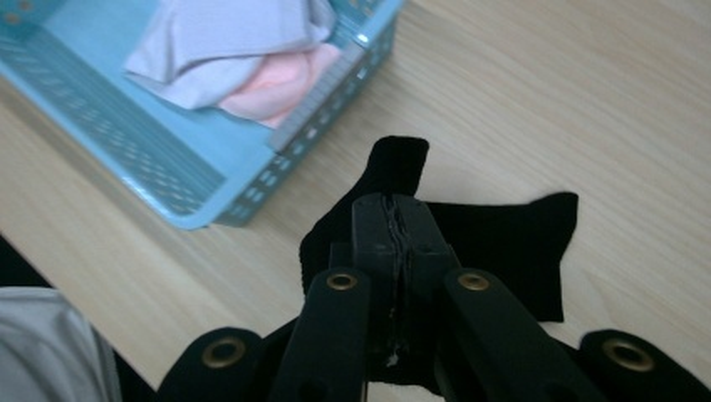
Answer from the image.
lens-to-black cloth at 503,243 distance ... 263 mm.
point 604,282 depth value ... 254 mm.
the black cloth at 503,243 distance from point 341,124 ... 152 mm.
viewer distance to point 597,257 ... 258 mm.
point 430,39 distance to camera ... 299 mm.
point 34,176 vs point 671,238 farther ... Point 34,176.
